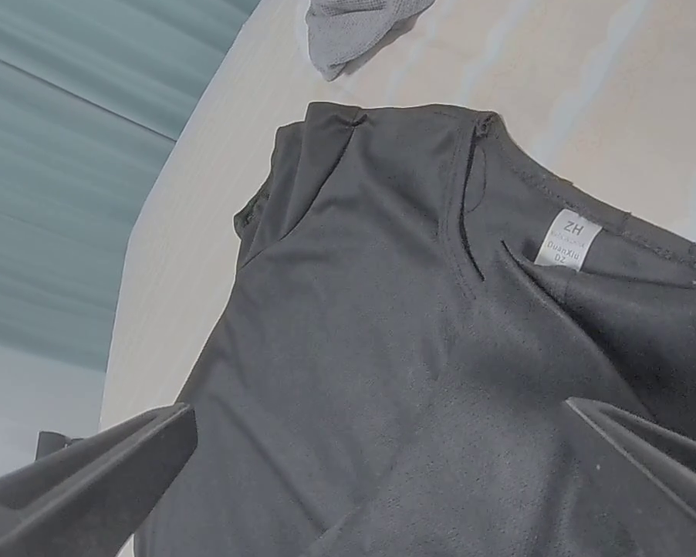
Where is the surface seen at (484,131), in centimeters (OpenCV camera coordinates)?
(7.1, -7.5, 19.1)

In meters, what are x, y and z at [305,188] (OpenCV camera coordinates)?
(-0.035, -0.071, 0.313)

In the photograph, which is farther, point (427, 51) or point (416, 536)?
point (427, 51)

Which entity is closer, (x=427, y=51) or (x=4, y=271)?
(x=427, y=51)

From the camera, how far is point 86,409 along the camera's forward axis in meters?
2.166

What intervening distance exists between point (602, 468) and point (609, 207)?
106mm

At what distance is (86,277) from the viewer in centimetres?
186.7

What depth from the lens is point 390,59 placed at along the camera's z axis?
29.4cm

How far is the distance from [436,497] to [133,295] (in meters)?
0.998

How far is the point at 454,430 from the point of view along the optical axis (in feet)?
0.506

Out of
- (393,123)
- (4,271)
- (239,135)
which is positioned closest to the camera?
(393,123)

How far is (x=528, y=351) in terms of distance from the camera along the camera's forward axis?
13.7 centimetres

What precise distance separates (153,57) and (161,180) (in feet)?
1.765

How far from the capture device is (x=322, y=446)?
23.0 cm

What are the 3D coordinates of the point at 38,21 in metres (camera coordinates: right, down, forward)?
(-1.155, -0.879, 1.047)

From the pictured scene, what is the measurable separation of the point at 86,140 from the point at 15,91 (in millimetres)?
358

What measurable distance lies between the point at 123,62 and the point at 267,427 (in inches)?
60.63

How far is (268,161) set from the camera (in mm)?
443

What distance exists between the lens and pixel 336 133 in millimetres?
297

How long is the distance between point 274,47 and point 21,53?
50.64 inches

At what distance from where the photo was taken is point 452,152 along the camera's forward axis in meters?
0.205

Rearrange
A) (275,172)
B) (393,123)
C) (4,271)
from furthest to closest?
(4,271), (275,172), (393,123)

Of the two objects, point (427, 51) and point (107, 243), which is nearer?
point (427, 51)
